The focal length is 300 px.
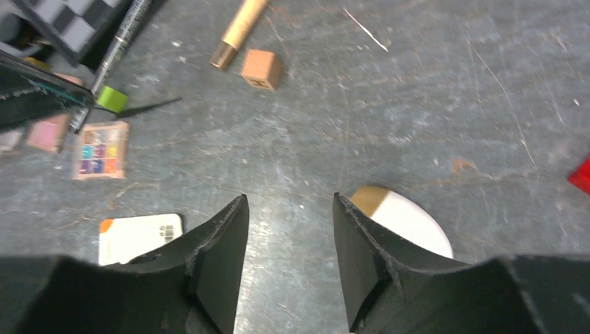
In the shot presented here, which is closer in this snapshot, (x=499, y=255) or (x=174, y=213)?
(x=499, y=255)

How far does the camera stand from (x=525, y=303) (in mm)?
32

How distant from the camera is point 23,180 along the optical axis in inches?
16.11

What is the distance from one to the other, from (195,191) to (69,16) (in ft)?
0.937

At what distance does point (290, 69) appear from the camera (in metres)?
0.330

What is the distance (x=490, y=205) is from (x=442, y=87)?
0.117 m

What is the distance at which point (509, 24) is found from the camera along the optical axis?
279mm

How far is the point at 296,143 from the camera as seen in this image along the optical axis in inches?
12.36

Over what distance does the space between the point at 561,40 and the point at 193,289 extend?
0.356 metres

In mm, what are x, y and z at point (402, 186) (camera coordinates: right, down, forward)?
(102, 18, 280)

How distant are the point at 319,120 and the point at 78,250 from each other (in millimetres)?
333

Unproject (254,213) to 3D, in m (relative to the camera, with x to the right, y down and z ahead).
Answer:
(-0.041, 0.047, 0.314)

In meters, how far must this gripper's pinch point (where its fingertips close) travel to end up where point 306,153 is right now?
0.164

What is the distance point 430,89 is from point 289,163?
0.156 m

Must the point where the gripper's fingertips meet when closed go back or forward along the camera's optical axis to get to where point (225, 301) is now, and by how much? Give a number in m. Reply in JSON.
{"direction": "back", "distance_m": 0.048}

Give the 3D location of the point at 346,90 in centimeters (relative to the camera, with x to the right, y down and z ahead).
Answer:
(5.5, -8.0, 30.9)

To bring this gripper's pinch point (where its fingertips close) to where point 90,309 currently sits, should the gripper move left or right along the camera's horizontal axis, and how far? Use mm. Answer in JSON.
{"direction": "left", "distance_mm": 26}

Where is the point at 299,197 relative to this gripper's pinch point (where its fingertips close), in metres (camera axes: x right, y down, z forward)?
(0.008, 0.013, 0.155)

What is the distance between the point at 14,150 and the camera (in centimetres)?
42.2

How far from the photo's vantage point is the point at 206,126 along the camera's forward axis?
0.346 meters

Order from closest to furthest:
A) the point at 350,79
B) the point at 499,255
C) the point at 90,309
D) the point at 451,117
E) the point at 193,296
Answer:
the point at 90,309 → the point at 193,296 → the point at 499,255 → the point at 451,117 → the point at 350,79

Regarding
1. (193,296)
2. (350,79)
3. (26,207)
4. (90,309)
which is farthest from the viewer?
(26,207)

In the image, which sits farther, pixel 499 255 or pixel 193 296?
pixel 499 255

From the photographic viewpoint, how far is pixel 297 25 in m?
0.337

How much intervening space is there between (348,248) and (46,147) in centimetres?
45.6

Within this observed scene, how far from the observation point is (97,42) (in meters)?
0.364
